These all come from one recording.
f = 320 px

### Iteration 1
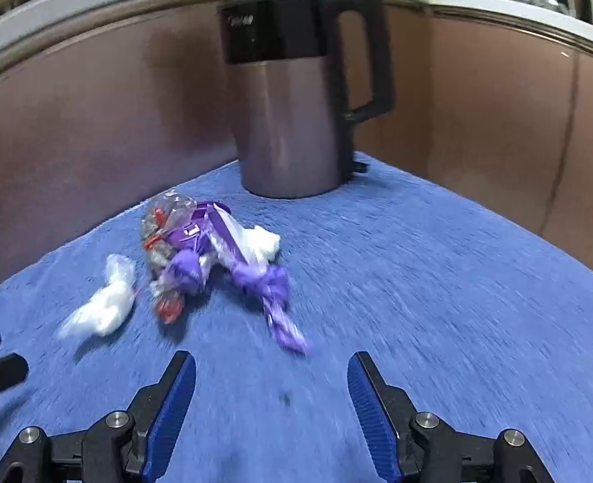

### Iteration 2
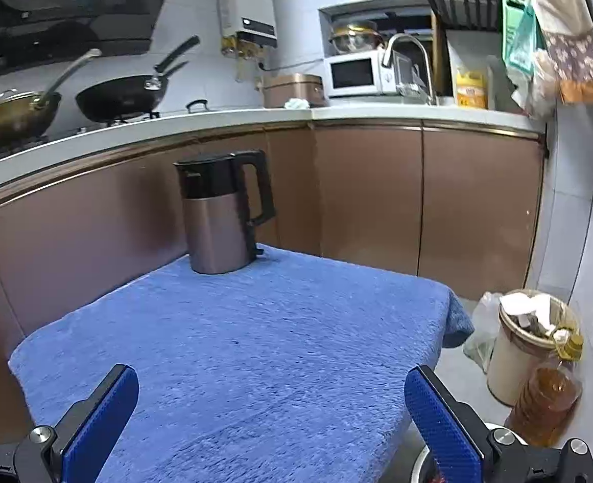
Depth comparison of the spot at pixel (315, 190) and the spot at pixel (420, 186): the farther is the spot at pixel (315, 190).
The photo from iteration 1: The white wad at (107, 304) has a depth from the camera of 0.220 m.
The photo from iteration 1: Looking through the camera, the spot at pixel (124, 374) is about 0.189 m away.
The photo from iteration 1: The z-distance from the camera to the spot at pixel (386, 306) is 0.222 m.
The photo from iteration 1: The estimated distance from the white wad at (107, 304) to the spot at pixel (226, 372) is 0.119 m.
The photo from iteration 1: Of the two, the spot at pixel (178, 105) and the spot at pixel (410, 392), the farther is the spot at pixel (178, 105).
